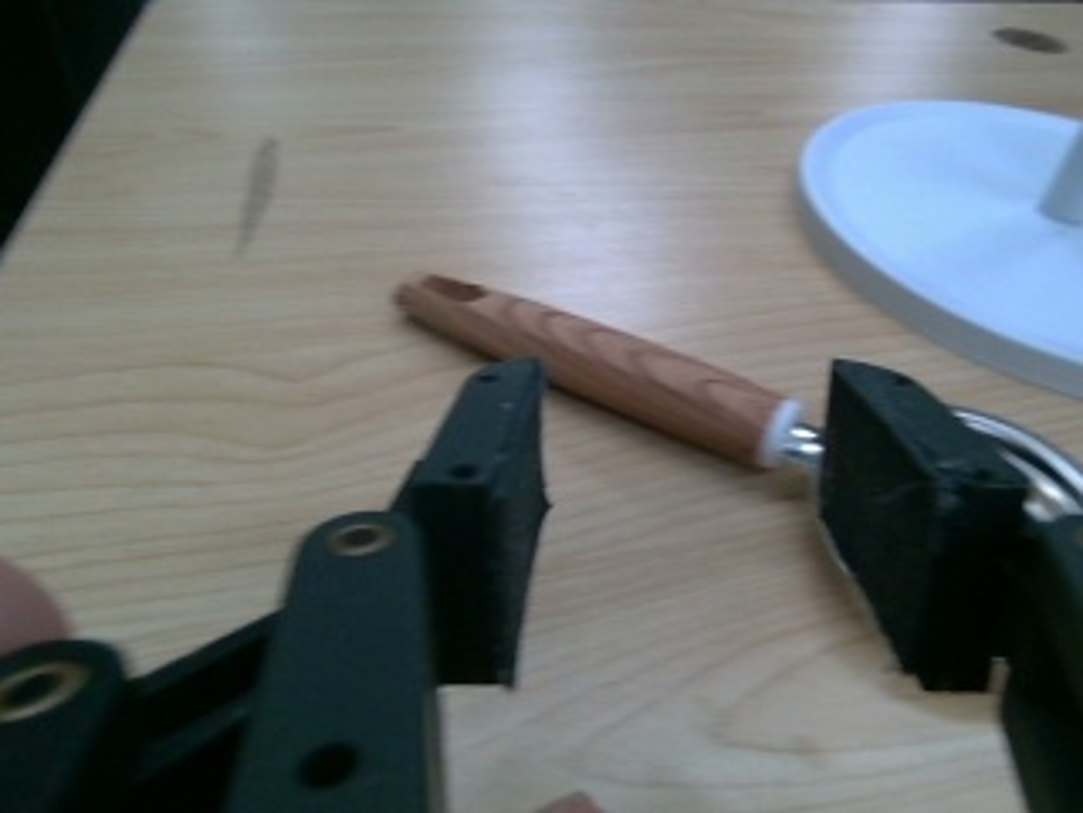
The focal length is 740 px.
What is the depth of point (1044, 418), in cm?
21.5
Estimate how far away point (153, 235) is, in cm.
24.6
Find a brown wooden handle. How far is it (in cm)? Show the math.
Location: (621, 370)
Edge pixels: (579, 394), (607, 325)
Apparent size = √((607 - 579)² + (394 - 325)²) = 74 px
Physical size ≈ 2.0 cm
Depth = focal length · physical size / apparent size = 740 · 2.0 / 74 = 20.0 cm
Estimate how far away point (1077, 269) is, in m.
0.26
